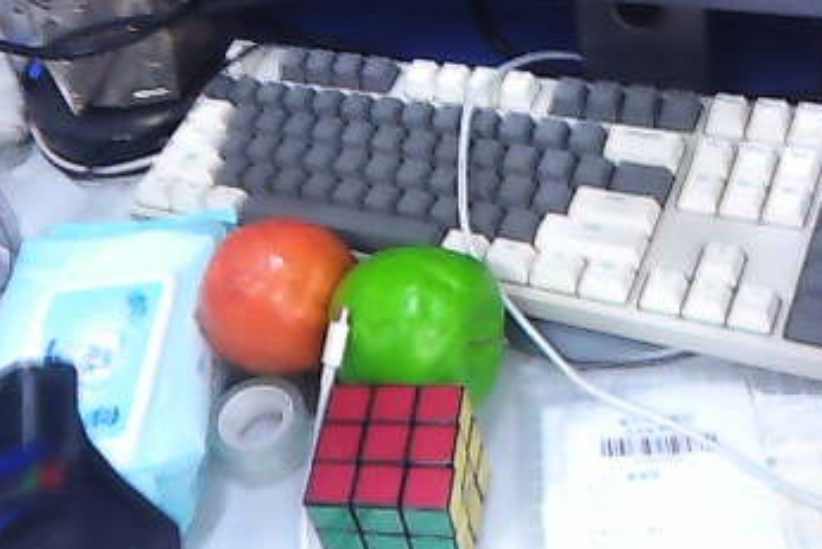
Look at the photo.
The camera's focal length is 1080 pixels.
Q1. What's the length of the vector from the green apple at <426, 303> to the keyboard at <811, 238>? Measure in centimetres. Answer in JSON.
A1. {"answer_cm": 17.3}

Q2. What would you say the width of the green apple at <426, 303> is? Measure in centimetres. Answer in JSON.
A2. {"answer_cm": 7.7}

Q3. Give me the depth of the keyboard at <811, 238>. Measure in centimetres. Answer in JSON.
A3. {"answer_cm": 47.4}

